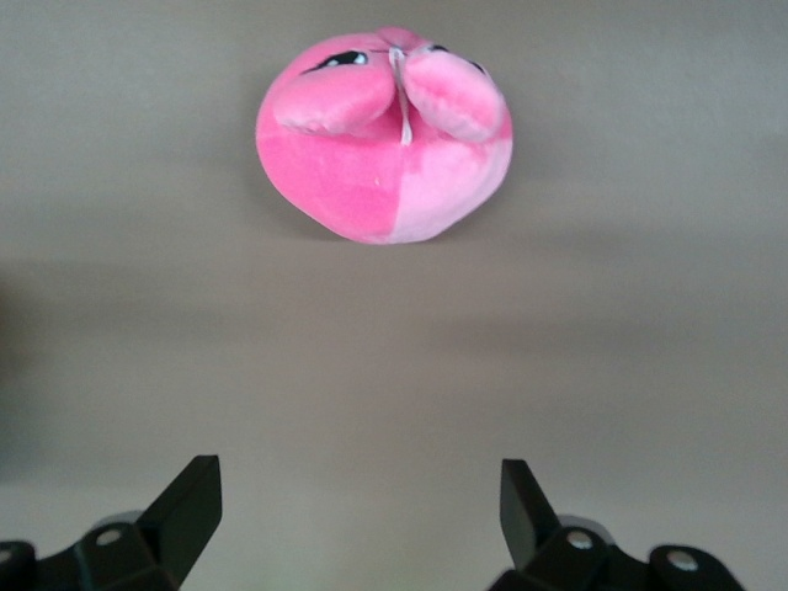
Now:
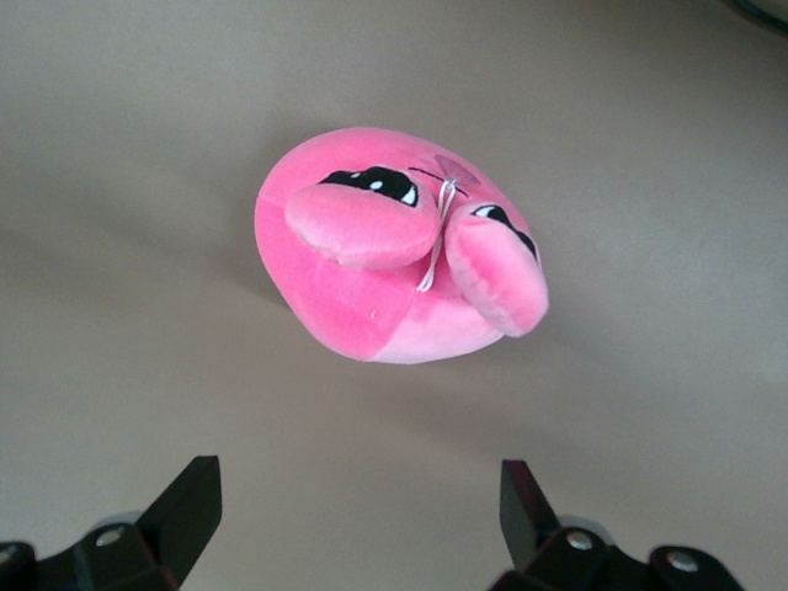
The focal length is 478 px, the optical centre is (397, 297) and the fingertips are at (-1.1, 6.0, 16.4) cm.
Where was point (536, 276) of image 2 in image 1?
[481, 79]
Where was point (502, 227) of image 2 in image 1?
[442, 53]
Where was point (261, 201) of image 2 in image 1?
[260, 140]
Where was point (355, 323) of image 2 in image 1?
[367, 197]
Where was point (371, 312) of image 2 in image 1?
[374, 180]
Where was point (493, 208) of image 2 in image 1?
[432, 46]
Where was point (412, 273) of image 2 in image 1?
[393, 132]
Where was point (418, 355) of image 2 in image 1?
[430, 210]
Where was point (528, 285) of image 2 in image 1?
[476, 86]
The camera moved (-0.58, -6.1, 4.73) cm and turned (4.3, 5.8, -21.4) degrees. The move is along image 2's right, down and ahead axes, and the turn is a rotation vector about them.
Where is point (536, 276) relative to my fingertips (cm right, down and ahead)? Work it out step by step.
Same point in image 1: (481, 79)
Lens distortion: small
With the camera's turn undone = (481, 79) rotated by (-4.3, -5.8, 21.4) degrees = (495, 158)
Disparity in y = 158 - 276 = -118 px
Pixels from centre = 158 - 297 = -139 px
Depth = (focal length * move down - pixels from centre * move ahead) / disparity = (478 * (-6.1) - (-139) * 4.73) / (-118) = (-2915.8 - (-657.47)) / (-118) = -2258.33 / (-118) = 19.1 cm
Right of the camera = (x - centre x) * depth / focal length = (536 - 397) * 19.1 / 478 = 5.6 cm
Down from the camera = (y - centre y) * depth / focal length = (276 - 297) * 19.1 / 478 = -0.8 cm
From the fingertips = (right, down, depth) - fingertips = (5.6, -0.8, 19.1) - (-1.1, 6.0, 16.4) = (6.7, -6.8, 2.7) cm
Between the fingers? no
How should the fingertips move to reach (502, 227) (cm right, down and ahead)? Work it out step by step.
Same point in image 1: (442, 53)
Lens distortion: small
With the camera's turn undone = (442, 53) rotated by (-4.3, -5.8, 21.4) degrees = (469, 121)
Disparity in y = 121 - 227 = -106 px
Pixels from centre = 121 - 297 = -176 px
Depth = (focal length * move down - pixels from centre * move ahead) / disparity = (478 * (-6.1) - (-176) * 4.73) / (-106) = (-2915.8 - (-832.48)) / (-106) = -2083.32 / (-106) = 19.7 cm
Right of the camera = (x - centre x) * depth / focal length = (502 - 397) * 19.7 / 478 = 4.3 cm
Down from the camera = (y - centre y) * depth / focal length = (227 - 297) * 19.7 / 478 = -2.9 cm
From the fingertips = (right, down, depth) - fingertips = (4.3, -2.9, 19.7) - (-1.1, 6.0, 16.4) = (5.4, -8.9, 3.3) cm
Between the fingers? no
